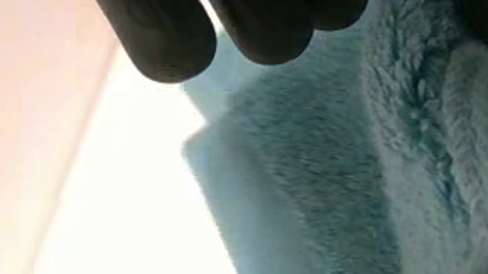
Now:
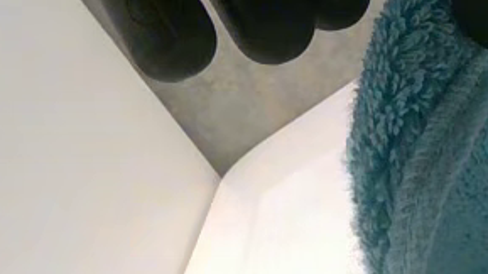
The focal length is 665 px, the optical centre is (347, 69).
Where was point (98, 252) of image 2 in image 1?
[19, 61]
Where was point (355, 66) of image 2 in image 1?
out of view
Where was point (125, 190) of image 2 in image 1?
[37, 12]
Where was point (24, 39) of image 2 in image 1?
out of view
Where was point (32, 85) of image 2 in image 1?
out of view
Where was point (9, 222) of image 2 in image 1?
out of view
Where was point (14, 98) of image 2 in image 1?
out of view
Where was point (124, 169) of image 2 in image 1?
out of view
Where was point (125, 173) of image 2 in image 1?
out of view
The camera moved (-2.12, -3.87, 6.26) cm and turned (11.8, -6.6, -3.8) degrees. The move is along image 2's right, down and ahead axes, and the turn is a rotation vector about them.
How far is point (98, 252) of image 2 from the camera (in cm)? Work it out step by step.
Same point in image 1: (19, 61)
Lens distortion: small
With the camera's turn undone = (19, 61) rotated by (-11.8, 6.6, 3.8) degrees = (102, 178)
Disparity in y = 178 - 252 = -74 px
Pixels from centre = 178 - 69 = 109 px
Depth = (focal length × move down - pixels from centre × move ahead) / disparity = (665 × (-3.87) - 109 × 6.26) / (-74) = (-2573.55 - 682.34) / (-74) = -3255.89 / (-74) = 44.0 cm
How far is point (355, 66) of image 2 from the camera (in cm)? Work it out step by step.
Same point in image 1: out of view, so can't triangulate
Depth ≈ 67.4 cm
